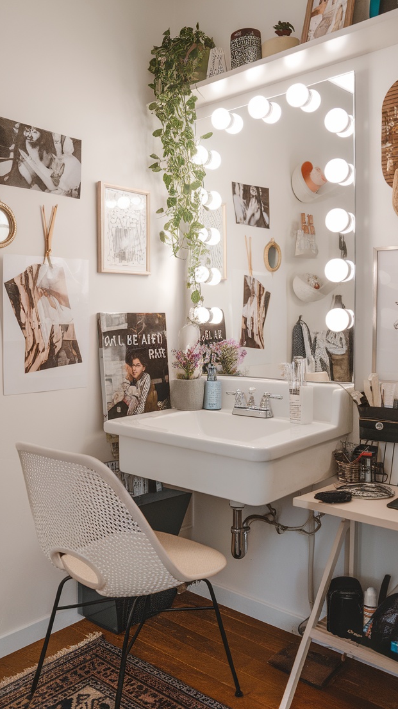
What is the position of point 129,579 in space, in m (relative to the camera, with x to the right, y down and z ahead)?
(-0.18, 0.60, 1.55)

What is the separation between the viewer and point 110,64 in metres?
2.37

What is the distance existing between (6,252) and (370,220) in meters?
1.28

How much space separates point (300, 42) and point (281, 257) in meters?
0.79

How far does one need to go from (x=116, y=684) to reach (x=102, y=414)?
97 cm

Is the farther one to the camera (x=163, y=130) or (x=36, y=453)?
(x=163, y=130)

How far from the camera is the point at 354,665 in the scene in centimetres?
204

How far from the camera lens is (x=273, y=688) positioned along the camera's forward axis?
6.20 ft

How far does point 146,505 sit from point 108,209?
1191 millimetres

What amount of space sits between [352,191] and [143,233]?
913mm

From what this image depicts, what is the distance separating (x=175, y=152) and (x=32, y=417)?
49.5 inches

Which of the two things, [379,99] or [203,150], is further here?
[203,150]

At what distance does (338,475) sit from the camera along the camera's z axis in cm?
204

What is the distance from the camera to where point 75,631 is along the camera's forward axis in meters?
2.25

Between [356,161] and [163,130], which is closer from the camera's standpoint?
[356,161]

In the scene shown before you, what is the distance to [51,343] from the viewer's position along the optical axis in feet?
7.12

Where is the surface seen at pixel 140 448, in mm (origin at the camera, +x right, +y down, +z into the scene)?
(-214, 340, 2111)

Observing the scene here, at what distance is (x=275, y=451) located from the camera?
5.70 ft

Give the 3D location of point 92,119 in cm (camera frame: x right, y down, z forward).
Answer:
(-42, -94, 230)

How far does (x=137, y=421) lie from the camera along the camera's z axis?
7.31 ft

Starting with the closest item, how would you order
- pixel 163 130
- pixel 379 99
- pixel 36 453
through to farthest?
1. pixel 36 453
2. pixel 379 99
3. pixel 163 130

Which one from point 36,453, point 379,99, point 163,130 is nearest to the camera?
point 36,453

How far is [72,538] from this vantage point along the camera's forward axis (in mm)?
1600
